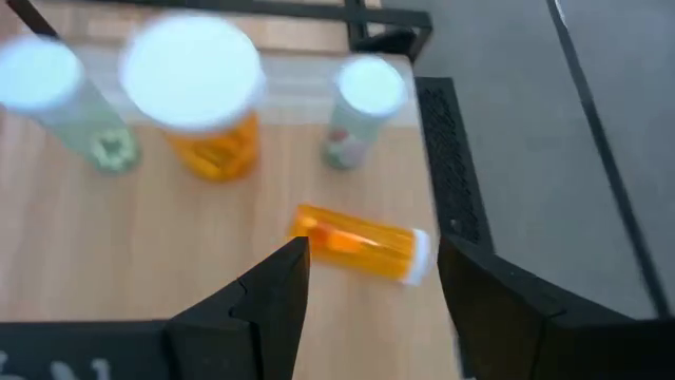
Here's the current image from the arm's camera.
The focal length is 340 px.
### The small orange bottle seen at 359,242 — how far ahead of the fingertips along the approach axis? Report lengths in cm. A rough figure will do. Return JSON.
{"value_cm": 5}

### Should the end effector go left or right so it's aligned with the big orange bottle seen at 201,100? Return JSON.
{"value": "left"}

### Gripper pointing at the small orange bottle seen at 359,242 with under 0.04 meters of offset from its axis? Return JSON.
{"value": true}

